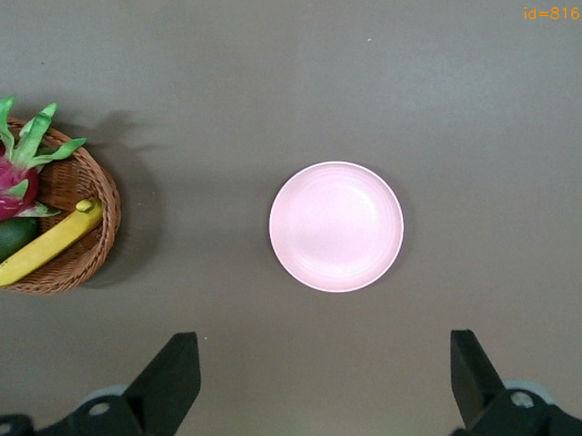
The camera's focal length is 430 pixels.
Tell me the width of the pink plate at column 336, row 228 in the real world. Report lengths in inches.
About 7.8 in.
